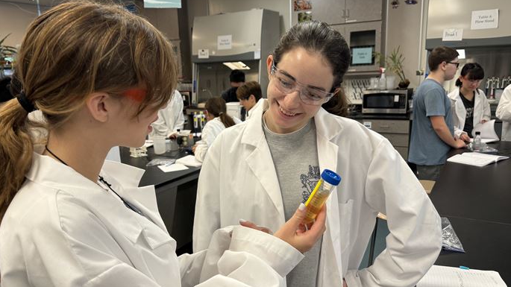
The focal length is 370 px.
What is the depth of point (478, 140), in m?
3.13
